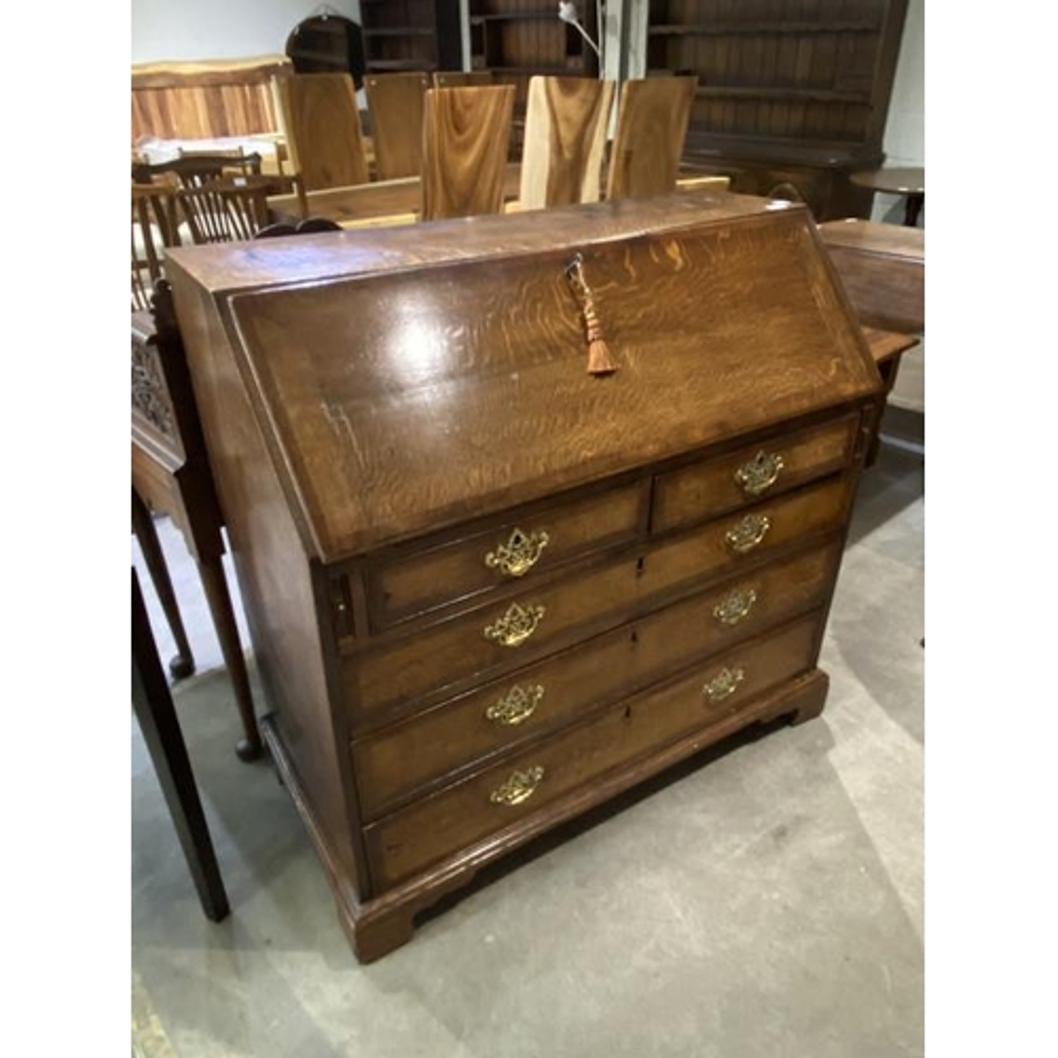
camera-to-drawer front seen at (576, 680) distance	1.6 meters.
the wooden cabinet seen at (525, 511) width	1.0 meters.
